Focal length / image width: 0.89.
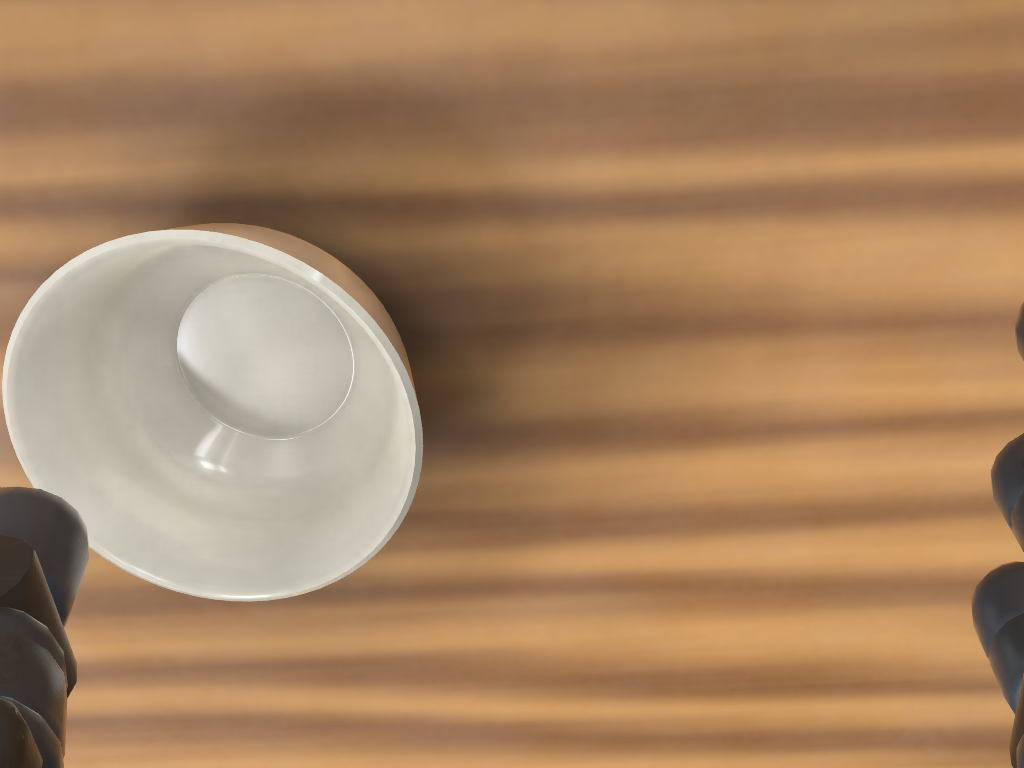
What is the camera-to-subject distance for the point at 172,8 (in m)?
0.27

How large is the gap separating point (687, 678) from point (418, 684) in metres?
0.11

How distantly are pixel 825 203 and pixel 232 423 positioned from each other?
0.21 metres

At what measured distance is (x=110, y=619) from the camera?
369mm

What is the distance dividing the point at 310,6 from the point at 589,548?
0.21 meters

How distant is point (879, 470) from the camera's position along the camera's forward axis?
0.33 meters

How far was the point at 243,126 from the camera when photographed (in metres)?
0.28

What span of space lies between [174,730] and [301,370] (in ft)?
0.63

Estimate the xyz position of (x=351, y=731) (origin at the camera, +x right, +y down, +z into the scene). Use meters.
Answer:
(-0.069, 0.149, 0.391)

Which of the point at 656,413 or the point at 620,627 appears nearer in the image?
the point at 656,413

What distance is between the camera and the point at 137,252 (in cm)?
25.3

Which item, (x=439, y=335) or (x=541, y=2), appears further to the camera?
(x=439, y=335)

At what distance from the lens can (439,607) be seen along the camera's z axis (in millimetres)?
361

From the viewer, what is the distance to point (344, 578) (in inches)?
14.04

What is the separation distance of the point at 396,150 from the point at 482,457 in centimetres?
11.3

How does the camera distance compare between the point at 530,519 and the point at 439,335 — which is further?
the point at 530,519

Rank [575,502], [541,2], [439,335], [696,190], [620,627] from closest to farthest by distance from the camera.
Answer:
[541,2]
[696,190]
[439,335]
[575,502]
[620,627]

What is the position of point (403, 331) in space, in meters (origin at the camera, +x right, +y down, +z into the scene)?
(-0.037, -0.018, 0.311)

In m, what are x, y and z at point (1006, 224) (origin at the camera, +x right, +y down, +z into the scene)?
(0.157, -0.051, 0.289)

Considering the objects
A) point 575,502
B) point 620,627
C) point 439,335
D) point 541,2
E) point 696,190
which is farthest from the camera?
point 620,627

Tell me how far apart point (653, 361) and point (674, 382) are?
0.01 m

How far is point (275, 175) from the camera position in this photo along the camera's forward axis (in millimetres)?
289

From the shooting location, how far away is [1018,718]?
0.396ft
